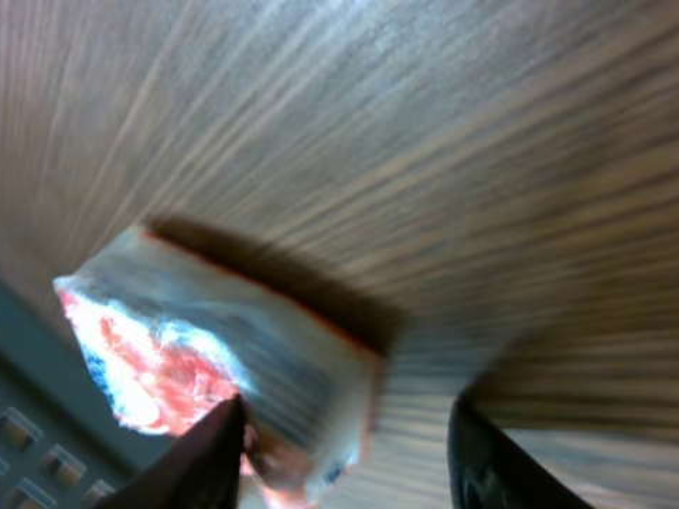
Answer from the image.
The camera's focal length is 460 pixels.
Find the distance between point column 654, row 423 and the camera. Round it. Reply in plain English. Point column 654, row 423 is at a depth of 7 cm.
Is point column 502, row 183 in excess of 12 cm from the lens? no
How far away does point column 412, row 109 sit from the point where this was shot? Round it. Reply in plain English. The z-distance from the camera to point column 412, row 109 is 6 cm.
